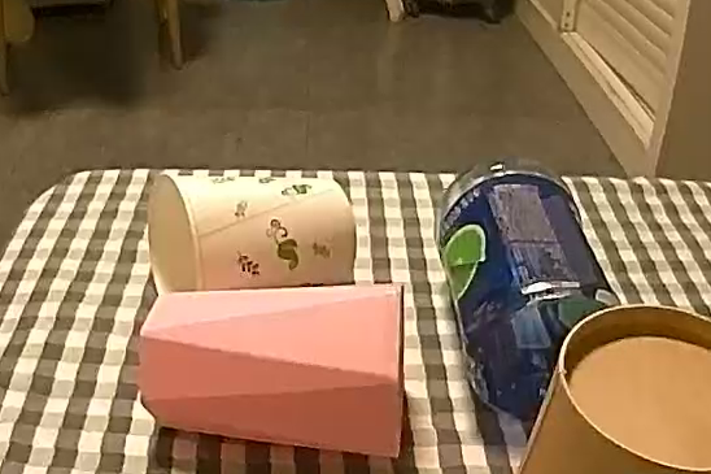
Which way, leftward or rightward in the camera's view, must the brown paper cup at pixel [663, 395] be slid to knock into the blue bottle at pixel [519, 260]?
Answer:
leftward
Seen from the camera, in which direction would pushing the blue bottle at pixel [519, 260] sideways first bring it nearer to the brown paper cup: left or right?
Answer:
right
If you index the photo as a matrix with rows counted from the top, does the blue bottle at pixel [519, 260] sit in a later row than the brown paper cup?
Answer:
no
